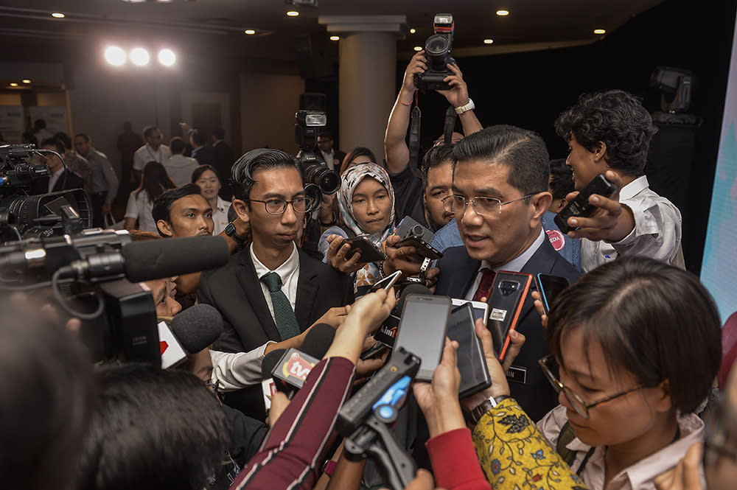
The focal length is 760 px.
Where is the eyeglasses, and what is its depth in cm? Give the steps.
Pixel: (571, 394)
Opposite edges: (537, 362), (636, 390)
Span in pixels = √((636 − 537)² + (390 − 362)²) = 103 px
Real span ≈ 15.1 cm
Distance from the camera = focal length × real span ÷ span in pixels = 760 × 15.1 ÷ 103 = 111.4 cm
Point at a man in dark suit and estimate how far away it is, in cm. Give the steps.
Pixel: (504, 239)
Opposite edges: (488, 128), (533, 418)
Span in pixels = √((533 − 488)² + (418 − 128)²) = 293 px
Real span ≈ 57.9 cm
Distance from the camera = focal length × real span ÷ span in pixels = 760 × 57.9 ÷ 293 = 150.2 cm
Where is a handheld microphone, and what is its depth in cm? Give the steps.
Pixel: (302, 359)
Opposite edges: (278, 389), (329, 326)
Span in pixels = √((329 − 278)² + (389 − 326)²) = 81 px
Real span ≈ 13.1 cm
Distance from the camera = focal length × real span ÷ span in pixels = 760 × 13.1 ÷ 81 = 122.9 cm
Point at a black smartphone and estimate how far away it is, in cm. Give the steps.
Pixel: (468, 351)
Opposite edges: (460, 306), (476, 392)
Span in pixels = √((476 − 460)² + (392 − 306)²) = 87 px
Real span ≈ 14.2 cm
Distance from the camera = focal length × real span ÷ span in pixels = 760 × 14.2 ÷ 87 = 124.0 cm
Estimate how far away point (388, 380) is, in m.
1.065
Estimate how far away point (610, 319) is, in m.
1.064
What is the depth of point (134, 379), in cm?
99.9
